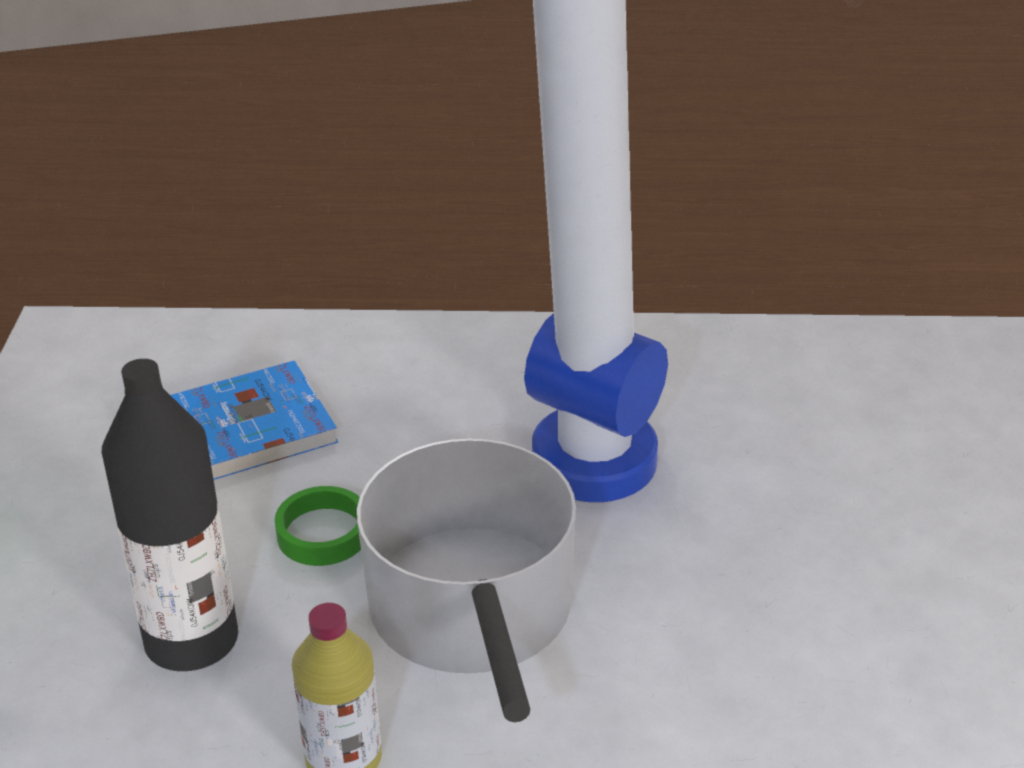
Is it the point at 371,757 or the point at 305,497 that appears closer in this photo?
the point at 371,757

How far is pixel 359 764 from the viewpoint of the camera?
4.393 feet

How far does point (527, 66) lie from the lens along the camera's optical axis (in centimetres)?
412.3

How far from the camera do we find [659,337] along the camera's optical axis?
1.864m

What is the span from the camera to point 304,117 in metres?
3.914

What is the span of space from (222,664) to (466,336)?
21.96 inches

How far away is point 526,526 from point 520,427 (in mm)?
185

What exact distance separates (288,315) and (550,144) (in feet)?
1.983

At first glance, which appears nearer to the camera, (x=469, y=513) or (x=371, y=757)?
(x=371, y=757)

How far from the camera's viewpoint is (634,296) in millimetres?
3268

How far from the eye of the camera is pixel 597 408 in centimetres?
156.1

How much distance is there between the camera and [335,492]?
161.5cm

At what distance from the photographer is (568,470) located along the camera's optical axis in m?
1.620

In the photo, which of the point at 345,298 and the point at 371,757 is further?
the point at 345,298

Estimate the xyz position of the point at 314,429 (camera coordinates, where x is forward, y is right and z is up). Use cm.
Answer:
(170.1, -21.1, -4.9)

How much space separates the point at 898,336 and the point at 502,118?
2174 millimetres

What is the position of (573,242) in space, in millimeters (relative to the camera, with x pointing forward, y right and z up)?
(1459, 56, 130)

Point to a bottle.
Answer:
[336, 694]
